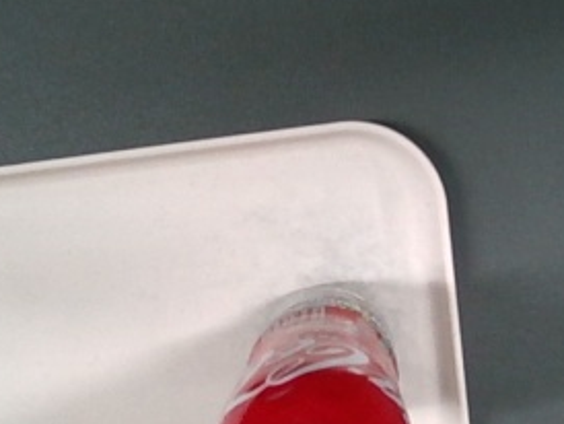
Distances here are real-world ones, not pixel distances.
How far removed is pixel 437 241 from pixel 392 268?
20 millimetres

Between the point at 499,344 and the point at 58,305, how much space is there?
0.172 metres

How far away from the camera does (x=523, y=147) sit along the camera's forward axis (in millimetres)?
290

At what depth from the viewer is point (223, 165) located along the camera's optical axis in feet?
0.985

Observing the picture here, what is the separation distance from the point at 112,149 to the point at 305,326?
11.3 centimetres

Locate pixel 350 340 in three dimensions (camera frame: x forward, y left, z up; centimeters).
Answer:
(21.9, -1.9, -3.6)

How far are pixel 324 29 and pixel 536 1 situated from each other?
77 millimetres

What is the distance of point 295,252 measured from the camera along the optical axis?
0.992 ft

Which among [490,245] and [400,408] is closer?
[400,408]

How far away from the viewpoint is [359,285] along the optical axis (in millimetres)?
302

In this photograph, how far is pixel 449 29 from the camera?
28.7 cm

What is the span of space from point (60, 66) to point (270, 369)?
16.4cm

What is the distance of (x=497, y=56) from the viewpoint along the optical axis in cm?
28.7

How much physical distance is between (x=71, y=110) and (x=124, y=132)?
0.021 metres

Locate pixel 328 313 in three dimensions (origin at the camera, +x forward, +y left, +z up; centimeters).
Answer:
(25.6, -1.5, -3.3)

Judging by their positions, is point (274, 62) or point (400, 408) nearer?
point (400, 408)

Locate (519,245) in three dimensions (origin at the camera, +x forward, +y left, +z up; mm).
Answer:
(296, -91, -13)

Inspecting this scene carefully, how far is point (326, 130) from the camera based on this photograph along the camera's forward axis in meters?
0.290

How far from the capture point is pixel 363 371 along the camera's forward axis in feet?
0.620

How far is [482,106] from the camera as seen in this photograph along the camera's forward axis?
0.290 metres
